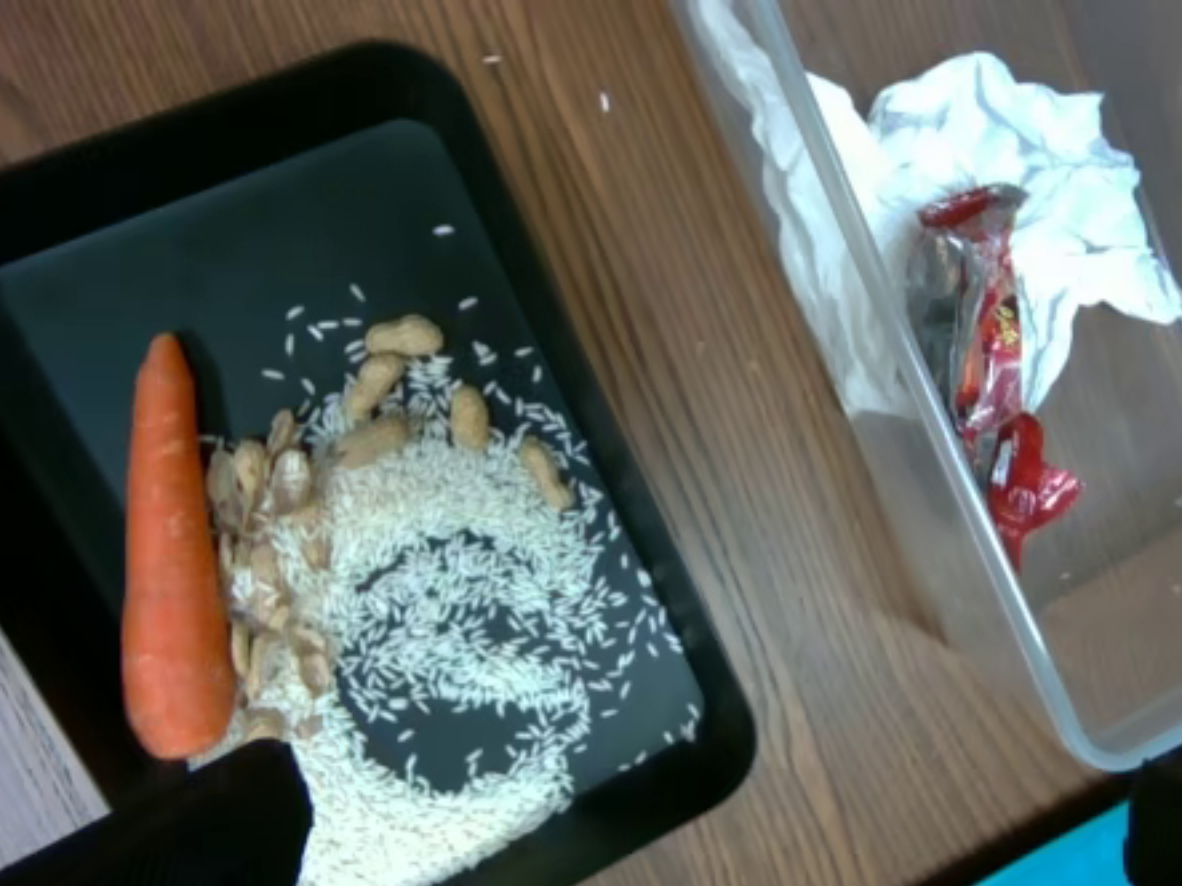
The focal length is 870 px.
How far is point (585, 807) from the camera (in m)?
0.32
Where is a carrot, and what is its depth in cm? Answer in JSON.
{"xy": [174, 639], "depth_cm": 26.7}
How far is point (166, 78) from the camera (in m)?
0.28
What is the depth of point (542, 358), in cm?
31.4
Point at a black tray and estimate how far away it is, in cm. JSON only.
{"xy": [14, 476], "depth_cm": 27.4}
